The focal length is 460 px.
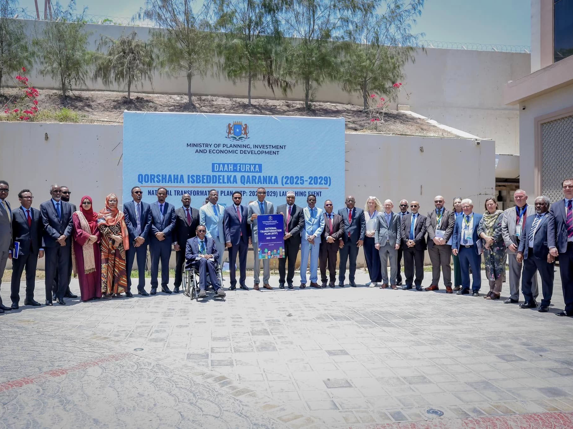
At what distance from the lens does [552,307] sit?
7.09 m

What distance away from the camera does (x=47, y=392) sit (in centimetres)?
342

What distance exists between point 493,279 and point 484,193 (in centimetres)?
586

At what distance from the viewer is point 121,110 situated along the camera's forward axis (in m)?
14.9

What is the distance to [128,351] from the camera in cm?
449

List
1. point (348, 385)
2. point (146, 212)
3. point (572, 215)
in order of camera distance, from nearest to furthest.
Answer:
point (348, 385)
point (572, 215)
point (146, 212)

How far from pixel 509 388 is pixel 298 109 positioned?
558 inches

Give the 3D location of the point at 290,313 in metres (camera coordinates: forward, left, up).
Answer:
(6.40, -0.06, -1.38)

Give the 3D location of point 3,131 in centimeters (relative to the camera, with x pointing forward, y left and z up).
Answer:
(1083, 675, 198)

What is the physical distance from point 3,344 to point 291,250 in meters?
5.37

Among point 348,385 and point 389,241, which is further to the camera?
point 389,241

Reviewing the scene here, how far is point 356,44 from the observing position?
1690cm

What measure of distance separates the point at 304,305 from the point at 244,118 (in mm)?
5537

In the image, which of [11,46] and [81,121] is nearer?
[81,121]

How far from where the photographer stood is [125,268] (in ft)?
26.0

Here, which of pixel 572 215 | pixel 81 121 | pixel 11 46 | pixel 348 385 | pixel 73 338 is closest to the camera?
pixel 348 385

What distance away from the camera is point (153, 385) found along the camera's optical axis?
360 cm

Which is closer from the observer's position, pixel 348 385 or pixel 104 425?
pixel 104 425

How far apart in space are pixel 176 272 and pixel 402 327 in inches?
178

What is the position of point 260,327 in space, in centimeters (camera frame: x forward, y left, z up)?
(557, 31, -137)

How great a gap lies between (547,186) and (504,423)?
11037 millimetres

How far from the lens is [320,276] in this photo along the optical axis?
35.3 feet

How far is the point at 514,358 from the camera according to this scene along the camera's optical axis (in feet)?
14.4
